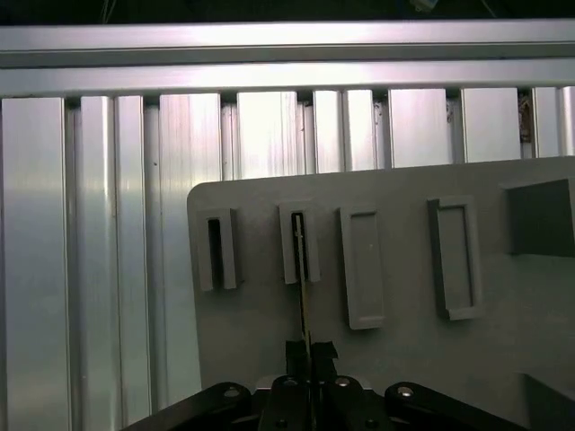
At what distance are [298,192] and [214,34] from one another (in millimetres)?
93

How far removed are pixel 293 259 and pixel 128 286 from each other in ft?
0.287

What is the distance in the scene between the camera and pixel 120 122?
0.595 feet

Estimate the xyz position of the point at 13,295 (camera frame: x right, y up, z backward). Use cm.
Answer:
(-13.8, -3.8, -17.6)

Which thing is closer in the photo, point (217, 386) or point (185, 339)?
point (217, 386)

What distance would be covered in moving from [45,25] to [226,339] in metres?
0.184

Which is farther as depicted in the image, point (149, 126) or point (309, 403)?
point (149, 126)

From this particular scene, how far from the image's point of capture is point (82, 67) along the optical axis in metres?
0.181

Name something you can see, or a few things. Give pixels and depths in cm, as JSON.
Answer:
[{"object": "grey holder plate", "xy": [404, 346], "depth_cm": 17.3}]

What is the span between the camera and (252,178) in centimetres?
18.2

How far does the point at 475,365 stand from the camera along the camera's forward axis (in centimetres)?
17.4

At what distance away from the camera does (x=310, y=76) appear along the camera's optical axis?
0.185m

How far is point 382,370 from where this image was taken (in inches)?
6.78

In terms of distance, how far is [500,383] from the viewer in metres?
0.175

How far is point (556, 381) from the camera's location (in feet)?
0.574

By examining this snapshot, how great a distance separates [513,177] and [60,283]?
9.26 inches

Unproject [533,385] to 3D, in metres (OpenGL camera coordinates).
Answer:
(0.120, -0.081, -0.172)
